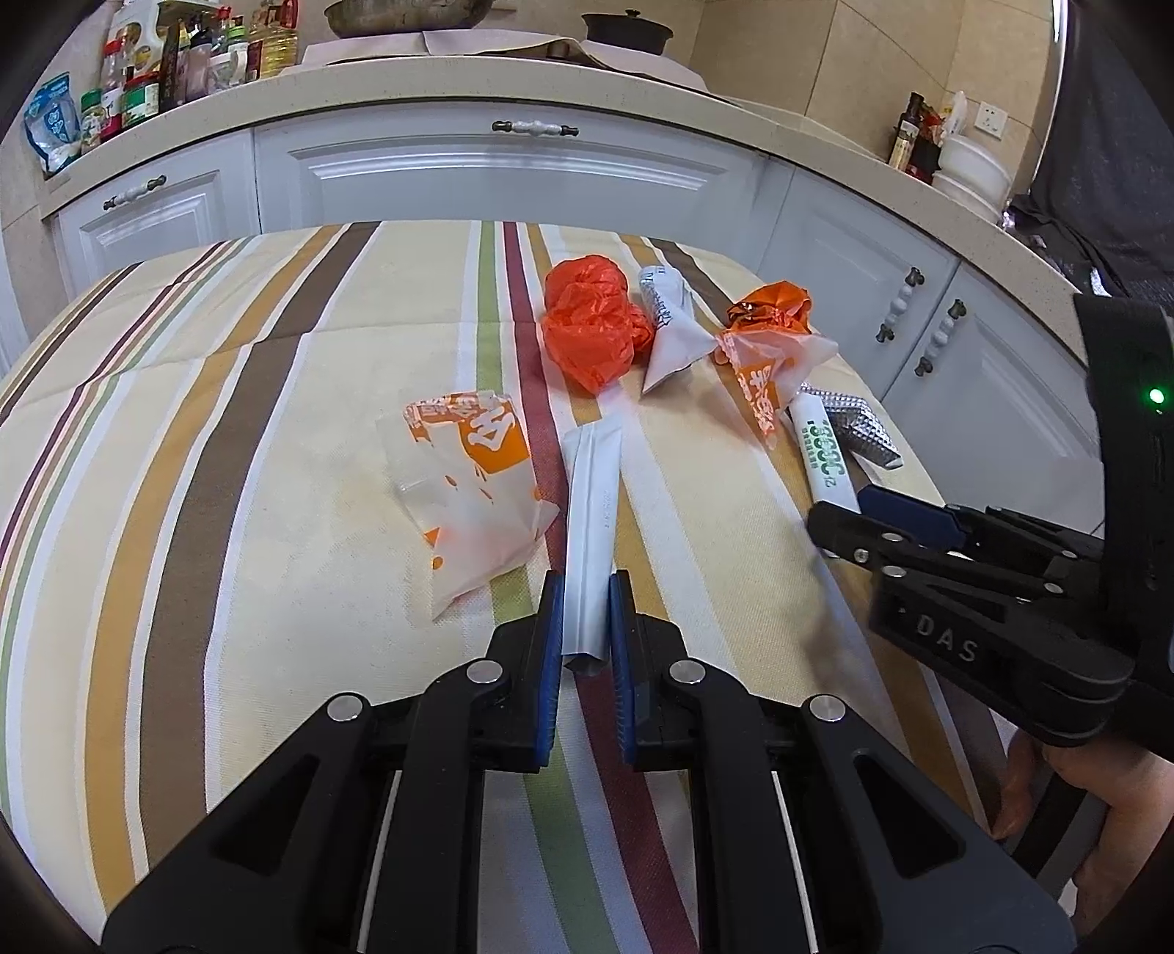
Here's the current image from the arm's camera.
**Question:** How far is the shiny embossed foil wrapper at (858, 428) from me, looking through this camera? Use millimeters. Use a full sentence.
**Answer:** In camera coordinates, the shiny embossed foil wrapper at (858, 428) has a depth of 197 mm.

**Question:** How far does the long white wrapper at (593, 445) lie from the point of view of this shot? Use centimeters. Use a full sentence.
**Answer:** The long white wrapper at (593, 445) is at a depth of 15.7 cm.

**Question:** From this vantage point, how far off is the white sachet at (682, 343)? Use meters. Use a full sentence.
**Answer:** The white sachet at (682, 343) appears at a camera distance of 0.200 m.

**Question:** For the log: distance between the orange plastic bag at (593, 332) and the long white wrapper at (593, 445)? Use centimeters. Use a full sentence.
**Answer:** In the real scene, the orange plastic bag at (593, 332) and the long white wrapper at (593, 445) are separated by 5.5 cm, point to point.

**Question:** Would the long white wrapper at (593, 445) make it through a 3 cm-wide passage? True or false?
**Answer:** True.

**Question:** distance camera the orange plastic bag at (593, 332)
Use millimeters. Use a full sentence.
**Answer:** Seen from the camera, the orange plastic bag at (593, 332) lies at a depth of 182 mm.

